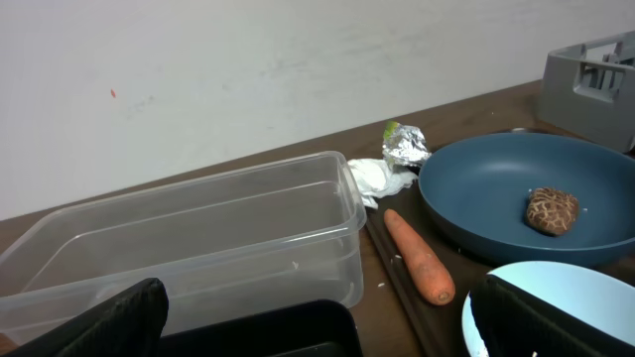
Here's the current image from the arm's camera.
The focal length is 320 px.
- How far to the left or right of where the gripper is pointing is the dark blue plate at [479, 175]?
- The lateral move that lines the hand up with the dark blue plate is 19.4 centimeters right.
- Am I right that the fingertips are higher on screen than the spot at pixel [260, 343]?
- Yes.
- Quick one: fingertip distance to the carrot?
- The Euclidean distance from the gripper fingertips to the carrot is 19.3 centimeters.
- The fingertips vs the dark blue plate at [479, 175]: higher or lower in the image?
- In the image, the fingertips appear lower than the dark blue plate at [479, 175].
